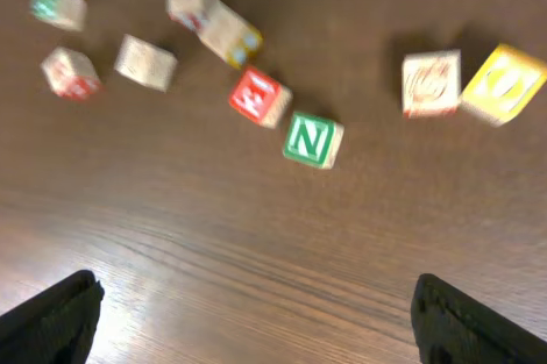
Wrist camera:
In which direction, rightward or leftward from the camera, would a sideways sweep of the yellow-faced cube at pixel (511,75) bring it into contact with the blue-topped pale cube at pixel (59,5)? Leftward
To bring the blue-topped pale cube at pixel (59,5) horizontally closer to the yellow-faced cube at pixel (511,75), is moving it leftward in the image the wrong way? Yes
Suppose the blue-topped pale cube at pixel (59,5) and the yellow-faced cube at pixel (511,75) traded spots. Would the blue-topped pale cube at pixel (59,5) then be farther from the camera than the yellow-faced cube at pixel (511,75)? No
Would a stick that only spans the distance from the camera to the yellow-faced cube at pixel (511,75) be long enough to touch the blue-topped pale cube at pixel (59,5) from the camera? No
